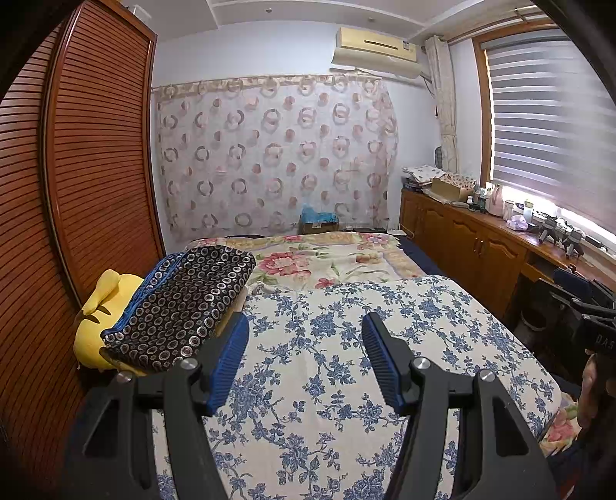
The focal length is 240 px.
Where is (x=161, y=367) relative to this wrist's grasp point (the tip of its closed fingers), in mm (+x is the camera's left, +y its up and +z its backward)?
(172, -101, -89)

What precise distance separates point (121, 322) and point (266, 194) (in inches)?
76.26

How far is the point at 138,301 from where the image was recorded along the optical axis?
32.3 centimetres

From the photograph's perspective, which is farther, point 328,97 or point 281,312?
point 328,97

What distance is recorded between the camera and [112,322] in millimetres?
506

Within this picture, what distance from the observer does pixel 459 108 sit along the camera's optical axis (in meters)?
1.54

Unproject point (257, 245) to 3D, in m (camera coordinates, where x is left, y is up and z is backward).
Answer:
(0.301, 0.059, -1.460)

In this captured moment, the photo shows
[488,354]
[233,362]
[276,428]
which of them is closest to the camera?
[233,362]

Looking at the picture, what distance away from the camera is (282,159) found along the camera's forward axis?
6.574 feet

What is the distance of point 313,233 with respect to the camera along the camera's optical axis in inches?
80.44

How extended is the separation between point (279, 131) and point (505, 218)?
1.99 m

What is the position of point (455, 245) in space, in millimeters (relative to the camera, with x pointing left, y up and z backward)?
(-1142, 66, -1541)

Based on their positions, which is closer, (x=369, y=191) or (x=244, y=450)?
(x=244, y=450)

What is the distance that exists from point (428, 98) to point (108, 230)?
287.4cm

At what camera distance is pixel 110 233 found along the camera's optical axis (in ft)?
2.36

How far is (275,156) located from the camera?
1.98m

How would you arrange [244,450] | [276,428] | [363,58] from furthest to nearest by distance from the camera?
[363,58]
[276,428]
[244,450]

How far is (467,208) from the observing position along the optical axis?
1.52 metres

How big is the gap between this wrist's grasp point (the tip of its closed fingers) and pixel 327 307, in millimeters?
345

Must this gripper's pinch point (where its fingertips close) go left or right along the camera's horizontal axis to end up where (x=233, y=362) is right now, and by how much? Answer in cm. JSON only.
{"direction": "left", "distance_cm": 3.0}

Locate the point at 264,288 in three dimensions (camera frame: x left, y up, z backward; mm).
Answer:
(183, -150, -1024)

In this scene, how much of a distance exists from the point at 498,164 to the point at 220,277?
218.4 centimetres

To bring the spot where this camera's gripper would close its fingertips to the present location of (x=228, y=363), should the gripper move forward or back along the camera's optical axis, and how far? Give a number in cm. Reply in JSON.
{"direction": "back", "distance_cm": 4.6}

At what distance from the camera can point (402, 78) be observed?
1.75 meters

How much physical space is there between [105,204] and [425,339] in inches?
44.44

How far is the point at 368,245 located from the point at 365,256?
0.554 ft
